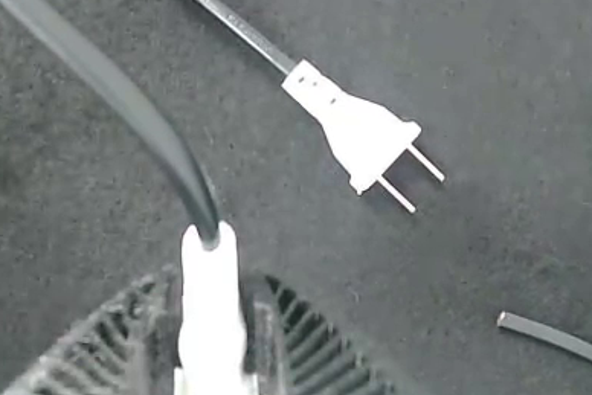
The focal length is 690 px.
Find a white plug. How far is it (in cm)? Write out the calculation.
Location: (212, 365)
Edges: (179, 336), (246, 336)
Size in the image = 246 - 179 = 67 px
Real size ≈ 1.1 cm
Distance from the camera = focal length * real size / size in the image = 690 * 1.1 / 67 = 11.3 cm
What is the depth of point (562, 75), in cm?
20.2
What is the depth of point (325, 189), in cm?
19.9
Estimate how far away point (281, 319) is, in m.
0.113
